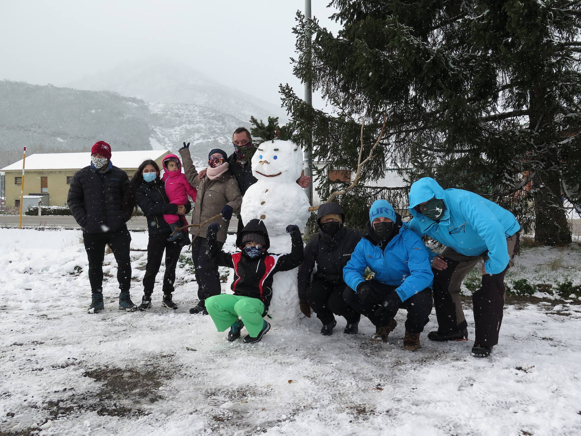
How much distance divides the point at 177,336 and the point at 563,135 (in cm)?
575

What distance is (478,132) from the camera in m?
5.56

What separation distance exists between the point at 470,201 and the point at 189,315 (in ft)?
9.52

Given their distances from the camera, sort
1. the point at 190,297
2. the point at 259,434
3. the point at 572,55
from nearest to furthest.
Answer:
the point at 259,434
the point at 190,297
the point at 572,55

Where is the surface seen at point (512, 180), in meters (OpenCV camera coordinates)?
(3.21, -0.54, 5.71)

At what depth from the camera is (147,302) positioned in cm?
440

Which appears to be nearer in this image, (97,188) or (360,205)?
(97,188)

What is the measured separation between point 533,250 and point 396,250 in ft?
16.2

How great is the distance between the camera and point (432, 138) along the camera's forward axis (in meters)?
7.14

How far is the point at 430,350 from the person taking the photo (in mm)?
3119

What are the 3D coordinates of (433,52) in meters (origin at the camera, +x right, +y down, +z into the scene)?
(1.99, -2.32, 5.50)

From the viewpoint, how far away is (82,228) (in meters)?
4.36

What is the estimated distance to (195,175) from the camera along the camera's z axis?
4660mm

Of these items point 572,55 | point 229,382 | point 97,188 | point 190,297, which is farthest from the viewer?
point 572,55

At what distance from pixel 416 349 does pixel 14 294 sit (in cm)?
487

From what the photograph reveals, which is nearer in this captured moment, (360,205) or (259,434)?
(259,434)

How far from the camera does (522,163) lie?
568 cm

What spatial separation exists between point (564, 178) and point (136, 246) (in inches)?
324

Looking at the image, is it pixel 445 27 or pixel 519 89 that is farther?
pixel 445 27

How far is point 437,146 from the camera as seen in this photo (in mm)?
6848

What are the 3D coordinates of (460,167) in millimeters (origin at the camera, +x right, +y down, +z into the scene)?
(2443, -728, 5656)

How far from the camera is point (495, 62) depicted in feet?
18.0

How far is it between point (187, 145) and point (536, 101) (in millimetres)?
5170
